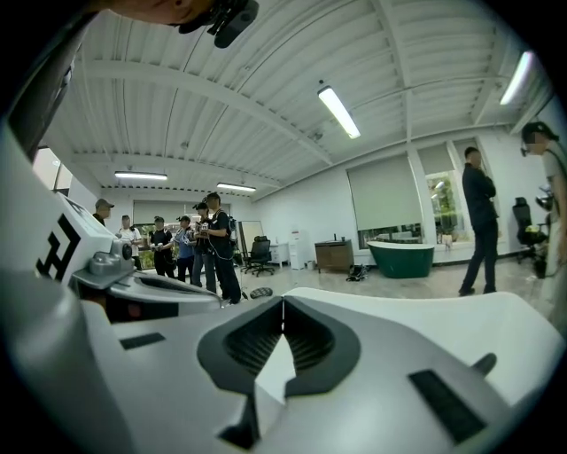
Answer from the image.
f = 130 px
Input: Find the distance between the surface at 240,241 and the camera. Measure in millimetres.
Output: 4713 millimetres.
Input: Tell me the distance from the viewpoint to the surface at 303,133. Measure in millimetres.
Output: About 2186 millimetres from the camera.
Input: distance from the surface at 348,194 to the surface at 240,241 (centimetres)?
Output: Roughly 383.3 centimetres.
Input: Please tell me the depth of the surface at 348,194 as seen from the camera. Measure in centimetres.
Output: 317.4 centimetres from the camera.
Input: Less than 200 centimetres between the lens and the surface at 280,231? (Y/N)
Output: N.
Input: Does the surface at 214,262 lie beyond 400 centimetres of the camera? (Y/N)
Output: N.
